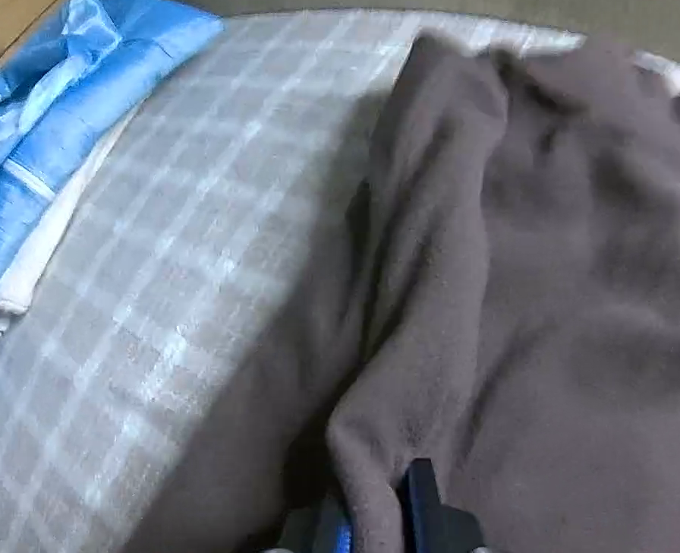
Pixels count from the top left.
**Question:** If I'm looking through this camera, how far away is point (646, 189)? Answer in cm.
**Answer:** about 13.9 cm

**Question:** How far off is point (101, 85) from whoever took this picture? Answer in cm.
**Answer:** about 27.3 cm

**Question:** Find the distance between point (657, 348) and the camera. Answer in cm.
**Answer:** about 11.6 cm

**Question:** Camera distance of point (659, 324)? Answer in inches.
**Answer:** about 4.7 in

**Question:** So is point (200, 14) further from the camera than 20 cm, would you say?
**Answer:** yes

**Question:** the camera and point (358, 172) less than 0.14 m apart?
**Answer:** no

